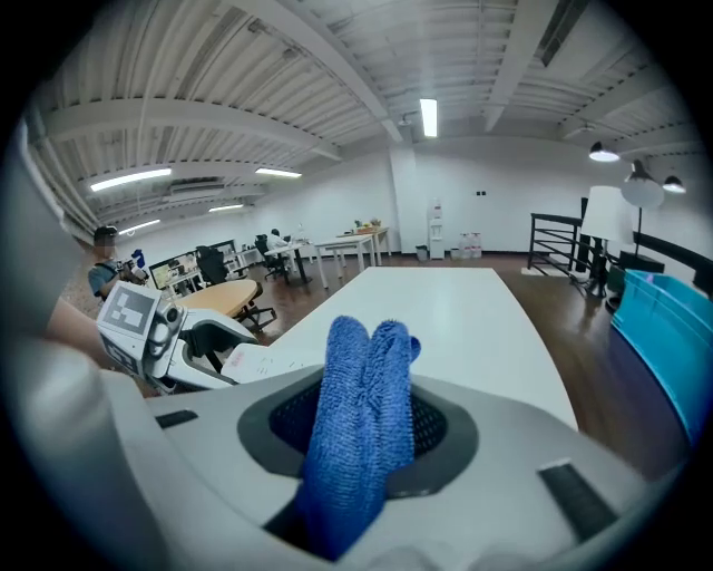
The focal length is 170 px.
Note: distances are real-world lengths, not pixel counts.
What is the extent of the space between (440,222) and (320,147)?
3.035m

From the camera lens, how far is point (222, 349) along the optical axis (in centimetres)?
20.8

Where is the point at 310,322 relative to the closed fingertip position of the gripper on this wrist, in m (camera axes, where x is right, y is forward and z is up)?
(-0.132, 0.358, -0.061)

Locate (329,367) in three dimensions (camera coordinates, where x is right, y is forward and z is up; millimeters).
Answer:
(-14, 73, -40)

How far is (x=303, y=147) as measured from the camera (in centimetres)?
275.8

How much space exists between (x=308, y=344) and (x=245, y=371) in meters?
0.215

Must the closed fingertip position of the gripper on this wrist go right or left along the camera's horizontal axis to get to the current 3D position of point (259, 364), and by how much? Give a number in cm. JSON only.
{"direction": "left", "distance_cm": 11.4}

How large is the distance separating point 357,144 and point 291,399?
4.813m

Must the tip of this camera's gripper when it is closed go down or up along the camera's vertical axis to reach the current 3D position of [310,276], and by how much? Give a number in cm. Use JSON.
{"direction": "up", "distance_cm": 21.3}

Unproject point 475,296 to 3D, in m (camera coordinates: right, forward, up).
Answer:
(0.358, 0.455, -0.040)

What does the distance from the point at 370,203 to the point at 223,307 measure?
3.890 metres

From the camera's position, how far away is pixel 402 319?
1.370ft

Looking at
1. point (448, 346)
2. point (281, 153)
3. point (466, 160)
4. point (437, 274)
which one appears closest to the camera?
point (448, 346)

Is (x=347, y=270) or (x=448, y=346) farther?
(x=347, y=270)

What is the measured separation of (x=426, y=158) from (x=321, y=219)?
9.912 feet

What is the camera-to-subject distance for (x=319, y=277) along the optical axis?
11.365ft

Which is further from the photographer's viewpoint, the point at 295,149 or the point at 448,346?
the point at 295,149

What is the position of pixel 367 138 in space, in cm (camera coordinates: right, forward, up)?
(19.9, 328.4, 345.4)

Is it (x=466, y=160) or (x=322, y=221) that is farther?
(x=322, y=221)

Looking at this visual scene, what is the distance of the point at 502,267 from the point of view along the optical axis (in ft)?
7.978

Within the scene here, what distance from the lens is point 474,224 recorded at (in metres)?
3.036

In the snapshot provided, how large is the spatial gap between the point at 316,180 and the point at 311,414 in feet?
16.663

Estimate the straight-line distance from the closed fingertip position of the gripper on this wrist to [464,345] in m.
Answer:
0.297

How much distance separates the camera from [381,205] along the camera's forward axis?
378.6 cm

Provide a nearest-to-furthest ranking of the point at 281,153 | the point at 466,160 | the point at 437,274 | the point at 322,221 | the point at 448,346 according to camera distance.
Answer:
1. the point at 448,346
2. the point at 437,274
3. the point at 466,160
4. the point at 281,153
5. the point at 322,221

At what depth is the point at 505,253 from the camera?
2.968m

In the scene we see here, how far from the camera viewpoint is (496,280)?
20.46 inches
